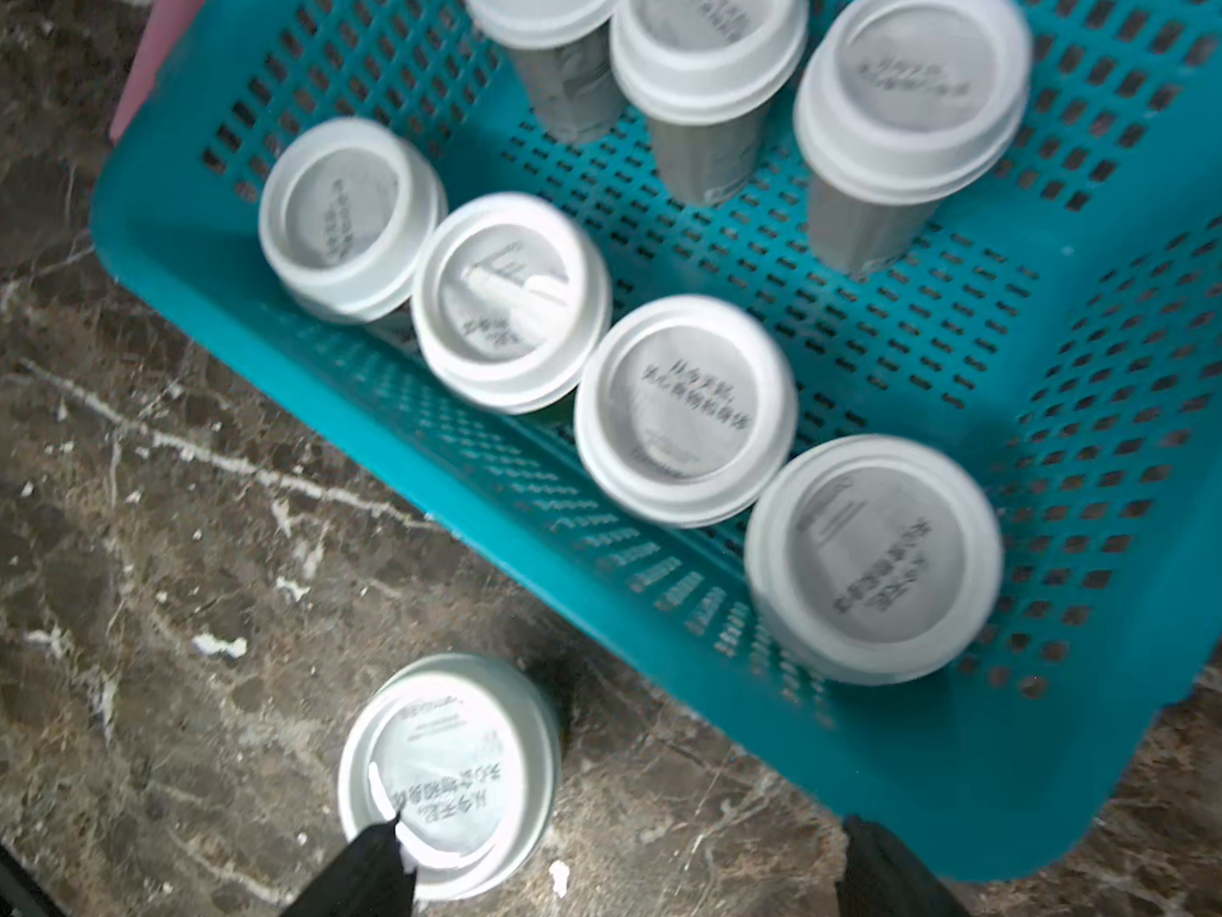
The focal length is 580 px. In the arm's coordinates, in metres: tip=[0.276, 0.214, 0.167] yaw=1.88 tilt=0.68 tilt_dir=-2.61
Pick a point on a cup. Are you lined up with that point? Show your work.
Cup: at (915, 78)
Where the gripper would land if it went straight down: (684, 716)
Error right in the picture ≈ 0.085 m
Error up in the picture ≈ 0.202 m
Picture right, in the arm's axes = (cos(yaw), sin(yaw)) = (cos(1.88), sin(1.88)) = (-0.304, 0.953)
Picture up, in the arm's axes = (-sin(yaw), cos(yaw)) = (-0.953, -0.304)
Move = error right × picture right + error up × picture up = 0.085 × (-0.304, 0.953) + 0.202 × (-0.953, -0.304) = (-0.218, 0.020) m
Goal = tip + move = (0.276, 0.214) + (-0.218, 0.020) = (0.058, 0.234) m
Length of the move = √((-0.218)² + 0.020²) = 0.219 m
Lined up (within 0.02 m)? 0.219 ≥ 0.02, so no
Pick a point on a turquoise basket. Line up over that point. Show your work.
Turquoise basket: at (1122, 331)
Where the gripper would land if it went straight down: (684, 716)
Error right in the picture ≈ 0.157 m
Error up in the picture ≈ 0.129 m
Picture right, in the arm's axes = (cos(yaw), sin(yaw)) = (cos(1.88), sin(1.88)) = (-0.304, 0.953)
Picture up, in the arm's axes = (-sin(yaw), cos(yaw)) = (-0.953, -0.304)
Move = error right × picture right + error up × picture up = 0.157 × (-0.304, 0.953) + 0.129 × (-0.953, -0.304) = (-0.171, 0.110) m
Goal = tip + move = (0.276, 0.214) + (-0.171, 0.110) = (0.105, 0.324) m
Length of the move = √((-0.171)² + 0.110²) = 0.203 m
Lined up before the move (within 0.02 m)? 0.203 ≥ 0.02, so no
